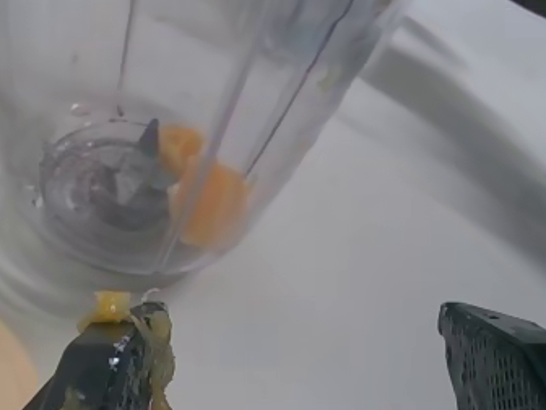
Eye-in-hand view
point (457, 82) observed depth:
0.468 m.
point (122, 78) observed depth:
0.167 m.
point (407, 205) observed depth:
0.344 m.
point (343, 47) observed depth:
0.167 m.
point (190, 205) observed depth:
0.210 m.
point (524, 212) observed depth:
0.385 m.
